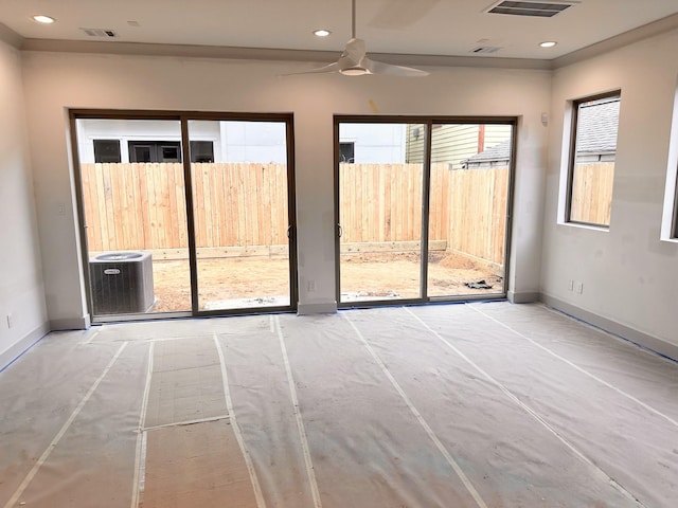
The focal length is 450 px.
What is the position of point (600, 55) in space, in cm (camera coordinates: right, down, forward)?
(253, -193, 434)

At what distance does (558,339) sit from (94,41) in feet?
16.7

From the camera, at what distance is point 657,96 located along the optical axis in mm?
3758

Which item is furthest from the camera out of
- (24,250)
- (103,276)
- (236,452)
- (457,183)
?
(457,183)

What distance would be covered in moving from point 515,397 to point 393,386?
831mm

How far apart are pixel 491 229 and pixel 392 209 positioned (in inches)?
56.4

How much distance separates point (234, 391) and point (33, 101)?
3307 mm

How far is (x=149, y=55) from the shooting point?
4.30 metres

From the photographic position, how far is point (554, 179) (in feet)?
16.5

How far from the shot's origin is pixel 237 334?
4.34m

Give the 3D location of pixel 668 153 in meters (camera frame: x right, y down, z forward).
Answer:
(2.71, -0.82, 3.67)

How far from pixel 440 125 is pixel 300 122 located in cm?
161

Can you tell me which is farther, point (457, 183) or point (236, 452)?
point (457, 183)

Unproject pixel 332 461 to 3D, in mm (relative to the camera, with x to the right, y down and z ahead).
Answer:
(-37, 1106, 2379)

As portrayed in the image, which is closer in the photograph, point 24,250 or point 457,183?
point 24,250

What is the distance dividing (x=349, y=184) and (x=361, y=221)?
18.2 inches

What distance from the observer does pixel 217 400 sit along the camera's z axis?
306 centimetres

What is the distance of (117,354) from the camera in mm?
3891

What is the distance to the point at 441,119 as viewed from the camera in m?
5.01

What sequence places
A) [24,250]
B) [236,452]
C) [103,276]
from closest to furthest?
[236,452] < [24,250] < [103,276]

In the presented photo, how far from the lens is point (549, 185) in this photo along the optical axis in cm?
514

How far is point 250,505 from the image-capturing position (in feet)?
6.77

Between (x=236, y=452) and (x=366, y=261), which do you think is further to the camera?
(x=366, y=261)
